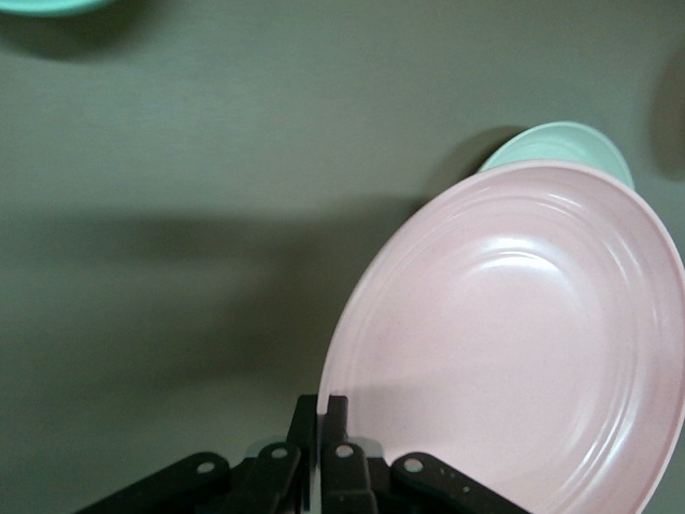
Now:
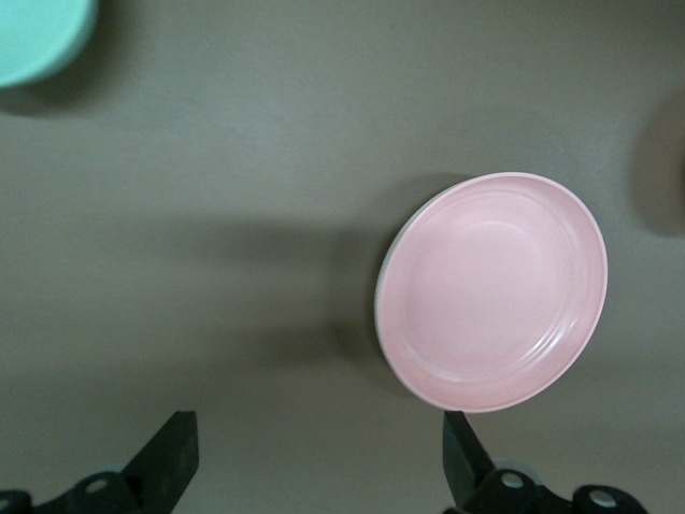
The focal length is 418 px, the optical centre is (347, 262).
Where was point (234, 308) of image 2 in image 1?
[314, 273]
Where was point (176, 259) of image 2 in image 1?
[253, 225]
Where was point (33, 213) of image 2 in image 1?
[90, 181]
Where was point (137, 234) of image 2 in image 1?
[209, 199]
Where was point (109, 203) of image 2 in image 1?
[177, 165]
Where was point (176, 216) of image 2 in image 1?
[252, 176]
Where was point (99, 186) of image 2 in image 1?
[165, 145]
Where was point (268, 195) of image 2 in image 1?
[345, 148]
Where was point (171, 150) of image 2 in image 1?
[244, 101]
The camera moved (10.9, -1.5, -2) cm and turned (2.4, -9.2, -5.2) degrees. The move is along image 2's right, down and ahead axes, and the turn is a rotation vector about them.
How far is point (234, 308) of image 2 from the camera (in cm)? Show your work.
Match in image 1: (314, 273)
Lens distortion: small
Without the rotation = (314, 273) rotated by (-2.4, 9.2, 5.2) degrees = (380, 291)
Parallax in x = 380 - 234 = 146 px
Pixels from centre = 380 - 347 = 33 px
Depth = (focal length * move right - pixels from centre * move ahead) / parallax = (418 * 10.9 - 33 * (-2)) / 146 = (4556.2 - (-66)) / 146 = 4622.2 / 146 = 31.7 cm
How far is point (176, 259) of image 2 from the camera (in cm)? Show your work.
Match in image 1: (253, 225)
Lens distortion: small
Without the rotation = (253, 225) rotated by (-2.4, 9.2, 5.2) degrees = (325, 238)
Parallax in x = 325 - 176 = 149 px
Pixels from centre = 325 - 347 = -22 px
Depth = (focal length * move right - pixels from centre * move ahead) / parallax = (418 * 10.9 - (-22) * (-2)) / 149 = (4556.2 - 44) / 149 = 4512.2 / 149 = 30.3 cm
